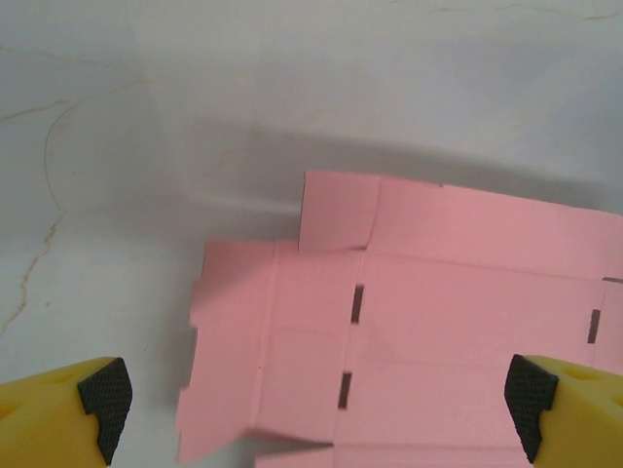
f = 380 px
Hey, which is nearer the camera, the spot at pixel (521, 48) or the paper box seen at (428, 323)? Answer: the paper box seen at (428, 323)
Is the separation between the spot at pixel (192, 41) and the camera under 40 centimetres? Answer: yes
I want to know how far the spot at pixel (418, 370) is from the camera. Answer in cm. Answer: 20.6 centimetres
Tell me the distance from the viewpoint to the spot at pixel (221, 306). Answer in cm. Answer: 18.1 centimetres
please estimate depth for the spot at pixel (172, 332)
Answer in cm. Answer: 19.3 centimetres
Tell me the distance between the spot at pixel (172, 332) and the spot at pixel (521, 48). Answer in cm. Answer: 31.6 centimetres
